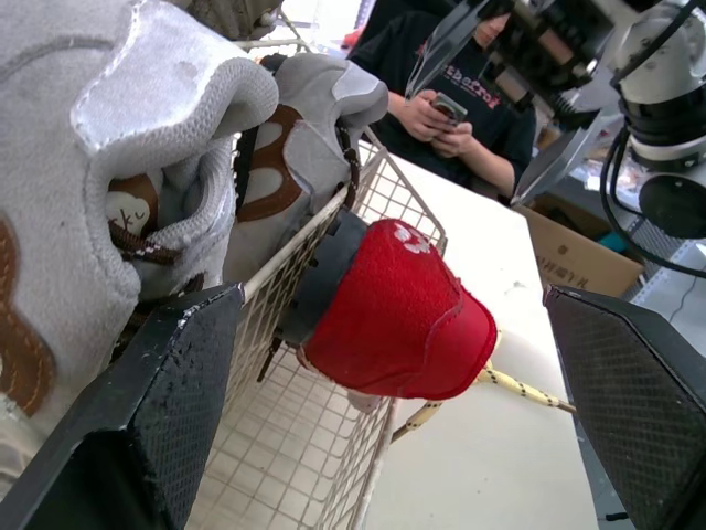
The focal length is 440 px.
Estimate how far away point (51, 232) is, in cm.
7.6
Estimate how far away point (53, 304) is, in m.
0.078
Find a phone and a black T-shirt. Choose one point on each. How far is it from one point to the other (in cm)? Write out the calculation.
Phone: at (442, 102), depth ≈ 92.9 cm
Black T-shirt: at (499, 135), depth ≈ 117.5 cm
Gap across the image ≈ 20.1 cm
Depth gap = 117.5 − 92.9 = 24.6 cm
Straight-line distance = √(gap across the image² + depth gap²) = √(20.1² + 24.6²) = 31.8 cm
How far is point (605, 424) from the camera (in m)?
0.078
